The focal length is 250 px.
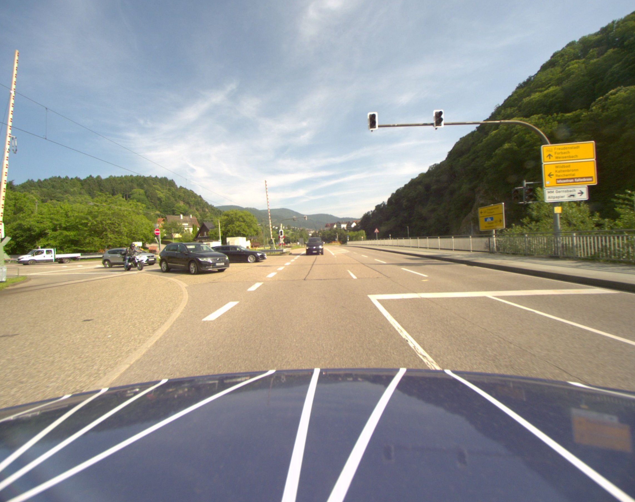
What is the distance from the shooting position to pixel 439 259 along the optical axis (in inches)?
695

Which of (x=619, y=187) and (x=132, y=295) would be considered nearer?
(x=132, y=295)

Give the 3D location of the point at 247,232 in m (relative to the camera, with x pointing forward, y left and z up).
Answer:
(72.97, 20.28, 5.44)

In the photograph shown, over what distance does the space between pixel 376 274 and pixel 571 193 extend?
9.34m

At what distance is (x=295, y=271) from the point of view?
46.2ft

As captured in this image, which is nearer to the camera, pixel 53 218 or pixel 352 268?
pixel 352 268

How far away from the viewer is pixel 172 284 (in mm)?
10539

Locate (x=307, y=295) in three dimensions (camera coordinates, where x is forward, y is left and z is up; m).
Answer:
(7.73, 0.31, -1.34)

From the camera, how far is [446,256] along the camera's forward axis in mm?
19690

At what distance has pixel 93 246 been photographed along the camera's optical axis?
53.4 m

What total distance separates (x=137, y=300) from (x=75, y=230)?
5906 centimetres

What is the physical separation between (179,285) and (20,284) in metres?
8.79

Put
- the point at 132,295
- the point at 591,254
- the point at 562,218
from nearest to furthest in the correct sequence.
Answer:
the point at 132,295
the point at 591,254
the point at 562,218

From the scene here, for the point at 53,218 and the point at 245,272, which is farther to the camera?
the point at 53,218

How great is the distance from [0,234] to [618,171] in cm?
9616

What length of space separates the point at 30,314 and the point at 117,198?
2079 inches

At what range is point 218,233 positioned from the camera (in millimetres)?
71536

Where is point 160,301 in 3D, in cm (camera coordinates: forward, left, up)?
(755, 463, -147)

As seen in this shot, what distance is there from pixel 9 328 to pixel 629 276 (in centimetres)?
1680

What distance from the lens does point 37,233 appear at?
43407 millimetres

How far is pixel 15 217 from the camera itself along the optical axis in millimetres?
47229

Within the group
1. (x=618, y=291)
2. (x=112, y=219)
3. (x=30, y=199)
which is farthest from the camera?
(x=30, y=199)

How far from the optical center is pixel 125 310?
6.57 metres
